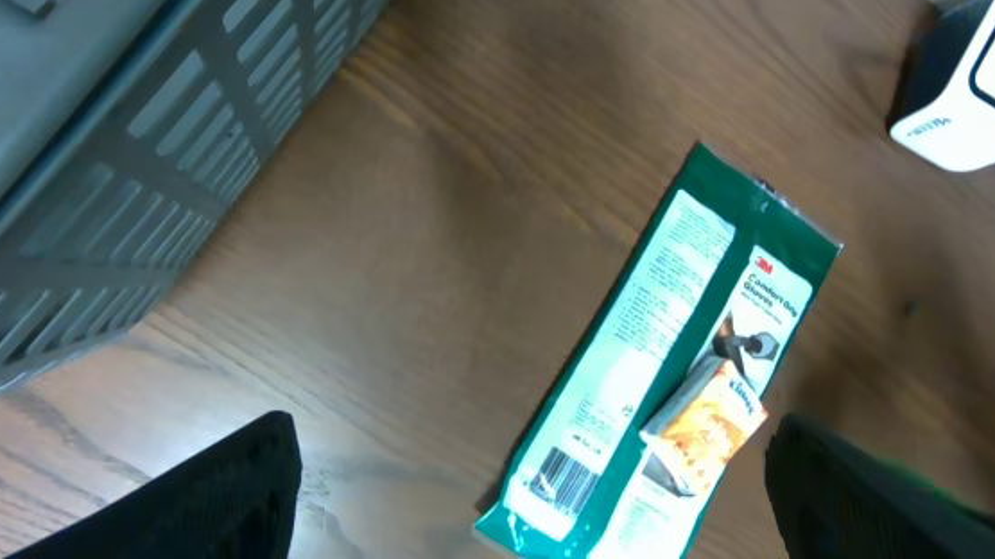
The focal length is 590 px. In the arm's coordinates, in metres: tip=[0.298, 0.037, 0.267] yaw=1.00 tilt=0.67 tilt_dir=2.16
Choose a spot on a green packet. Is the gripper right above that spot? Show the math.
Green packet: pixel (730, 262)
Going straight down, the gripper lands at: (398, 354)
Error right in the picture ≈ 0.226 m
Error up in the picture ≈ 0.064 m
Picture right, in the arm's axes = (cos(yaw), sin(yaw)) = (cos(1.00), sin(1.00)) = (0.540, 0.841)
Picture up, in the arm's axes = (-sin(yaw), cos(yaw)) = (-0.841, 0.540)
Move = error right * picture right + error up * picture up = 0.226 * (0.540, 0.841) + 0.064 * (-0.841, 0.540) = (0.068, 0.225) m
Target = tip + move = (0.298, 0.037) + (0.068, 0.225) = (0.366, 0.262) m
Distance to move = sqrt(0.068^2 + 0.225^2) = 0.235 m
Lined up (within 0.02 m)? 0.235 >= 0.02, so no
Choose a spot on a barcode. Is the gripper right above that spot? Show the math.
Barcode: pixel (565, 479)
Going straight down, the gripper lands at: (398, 354)
Error right in the picture ≈ 0.104 m
Error up in the picture ≈ -0.076 m
Picture right, in the arm's axes = (cos(yaw), sin(yaw)) = (cos(1.00), sin(1.00)) = (0.540, 0.841)
Picture up, in the arm's axes = (-sin(yaw), cos(yaw)) = (-0.841, 0.540)
Move = error right * picture right + error up * picture up = 0.104 * (0.540, 0.841) + (-0.076) * (-0.841, 0.540) = (0.120, 0.046) m
Target = tip + move = (0.298, 0.037) + (0.120, 0.046) = (0.418, 0.083) m
Distance to move = sqrt(0.120^2 + 0.046^2) = 0.129 m
Lined up (within 0.02 m)? 0.129 >= 0.02, so no
